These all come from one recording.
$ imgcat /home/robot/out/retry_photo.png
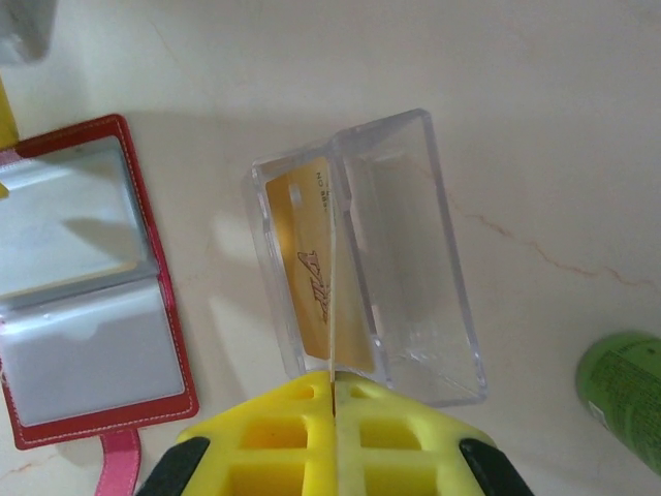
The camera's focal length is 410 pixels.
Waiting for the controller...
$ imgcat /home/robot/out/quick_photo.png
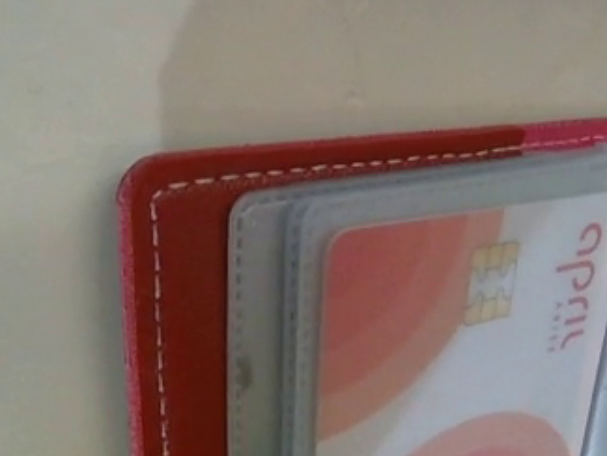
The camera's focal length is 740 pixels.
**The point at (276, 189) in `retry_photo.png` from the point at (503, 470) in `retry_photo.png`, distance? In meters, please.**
I'd say 0.144 meters.

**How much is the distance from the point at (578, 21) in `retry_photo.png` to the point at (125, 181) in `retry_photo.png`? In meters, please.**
0.225 meters

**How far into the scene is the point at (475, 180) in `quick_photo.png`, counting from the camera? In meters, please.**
Its depth is about 0.095 meters.

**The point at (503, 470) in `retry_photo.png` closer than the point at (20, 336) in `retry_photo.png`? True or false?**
True

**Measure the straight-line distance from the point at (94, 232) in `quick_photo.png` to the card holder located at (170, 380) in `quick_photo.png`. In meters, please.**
0.019 meters or so.

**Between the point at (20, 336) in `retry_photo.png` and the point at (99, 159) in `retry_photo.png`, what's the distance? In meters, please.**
Roughly 0.101 meters.

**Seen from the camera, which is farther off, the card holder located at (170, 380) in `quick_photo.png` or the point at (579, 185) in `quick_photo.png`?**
The farther one is the point at (579, 185) in `quick_photo.png`.

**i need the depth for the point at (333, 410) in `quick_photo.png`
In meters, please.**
About 0.092 meters.

